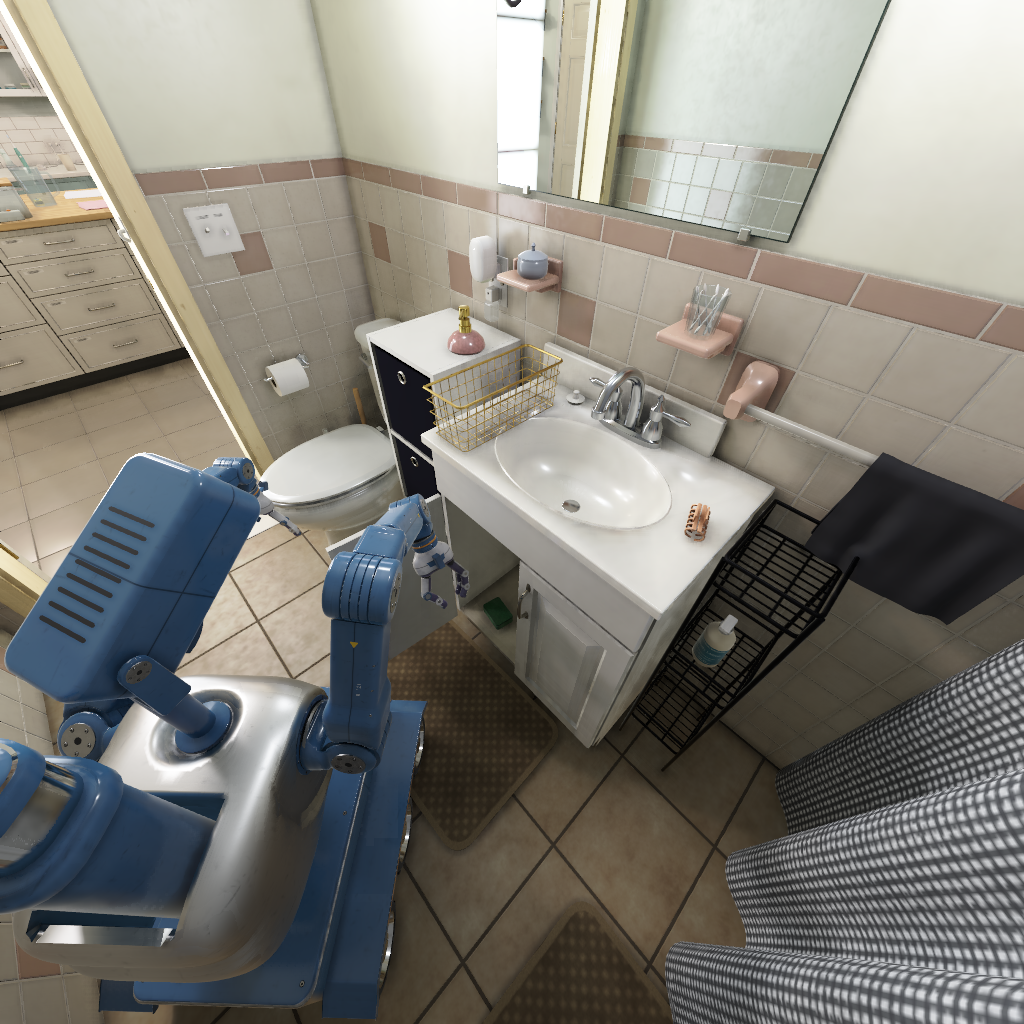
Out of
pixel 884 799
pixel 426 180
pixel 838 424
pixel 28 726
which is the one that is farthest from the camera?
pixel 28 726

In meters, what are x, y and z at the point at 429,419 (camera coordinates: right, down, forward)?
(-0.221, -0.247, 1.127)

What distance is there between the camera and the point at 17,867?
14.93 inches

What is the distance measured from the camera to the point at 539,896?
1033 millimetres

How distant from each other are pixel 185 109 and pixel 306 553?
1.375 meters

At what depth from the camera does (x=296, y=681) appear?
75.9 centimetres

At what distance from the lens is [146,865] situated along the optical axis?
486 millimetres

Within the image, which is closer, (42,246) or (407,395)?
(407,395)

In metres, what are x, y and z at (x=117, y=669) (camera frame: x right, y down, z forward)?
(-0.437, 0.174, 0.467)

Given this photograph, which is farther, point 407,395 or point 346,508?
point 346,508

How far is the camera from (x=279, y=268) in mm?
1364

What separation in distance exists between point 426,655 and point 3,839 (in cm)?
111.9

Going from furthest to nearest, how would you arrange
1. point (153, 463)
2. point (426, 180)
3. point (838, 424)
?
point (426, 180), point (838, 424), point (153, 463)

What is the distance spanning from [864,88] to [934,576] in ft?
2.152

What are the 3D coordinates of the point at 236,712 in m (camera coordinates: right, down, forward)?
(-0.454, 0.330, 0.695)

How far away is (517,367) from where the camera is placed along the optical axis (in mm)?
1183

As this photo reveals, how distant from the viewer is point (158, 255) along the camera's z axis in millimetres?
1151

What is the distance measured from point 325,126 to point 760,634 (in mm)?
1879

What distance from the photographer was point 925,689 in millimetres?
809

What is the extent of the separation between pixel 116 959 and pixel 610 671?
79.0 centimetres

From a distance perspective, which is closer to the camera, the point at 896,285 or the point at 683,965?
the point at 896,285

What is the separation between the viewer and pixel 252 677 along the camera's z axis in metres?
0.749

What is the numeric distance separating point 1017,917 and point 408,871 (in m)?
1.114
